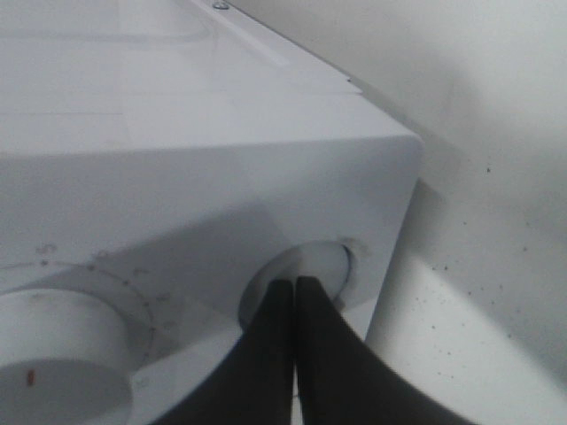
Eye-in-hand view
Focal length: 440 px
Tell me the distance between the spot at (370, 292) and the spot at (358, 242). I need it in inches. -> Somewhere around 0.9 inches.
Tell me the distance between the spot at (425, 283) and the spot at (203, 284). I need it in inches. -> Somewhere around 2.9 inches.
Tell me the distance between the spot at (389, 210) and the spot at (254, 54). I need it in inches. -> Somewhere around 2.8 inches.
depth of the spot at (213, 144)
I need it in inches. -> 3.4 inches.
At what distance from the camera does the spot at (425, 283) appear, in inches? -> Around 5.6 inches.
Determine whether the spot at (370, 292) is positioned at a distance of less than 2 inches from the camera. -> No.
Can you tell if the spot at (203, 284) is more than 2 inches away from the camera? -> Yes.
